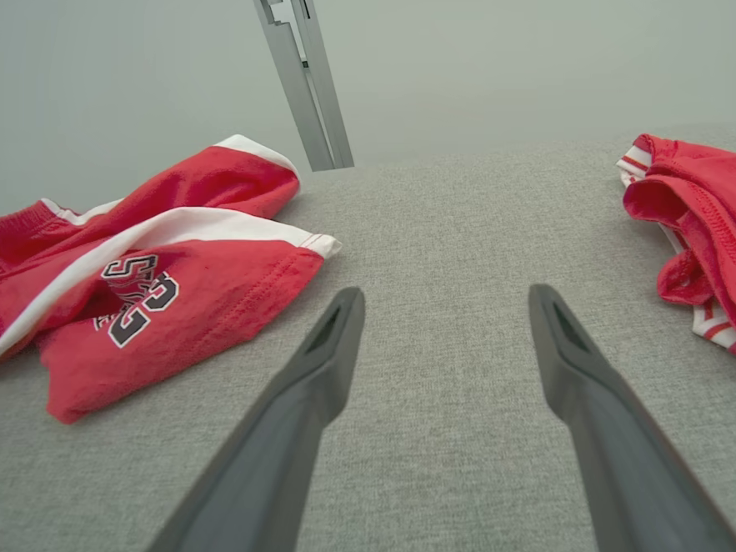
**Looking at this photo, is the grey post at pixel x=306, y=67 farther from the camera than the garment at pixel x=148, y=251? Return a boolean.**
true

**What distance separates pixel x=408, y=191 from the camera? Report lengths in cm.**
around 32.3 cm

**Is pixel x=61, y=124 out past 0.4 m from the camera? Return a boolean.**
true

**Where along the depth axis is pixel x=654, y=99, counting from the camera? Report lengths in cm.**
around 57.0 cm

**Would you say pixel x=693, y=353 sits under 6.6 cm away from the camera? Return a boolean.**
false

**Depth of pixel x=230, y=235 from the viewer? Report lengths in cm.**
around 25.2 cm

